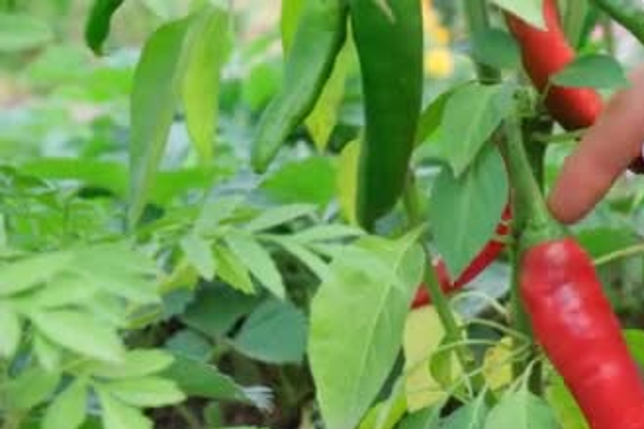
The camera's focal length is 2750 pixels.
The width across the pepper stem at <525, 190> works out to 9 mm.
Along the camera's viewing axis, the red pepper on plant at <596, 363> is 882 mm out.
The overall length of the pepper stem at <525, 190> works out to 41 mm.
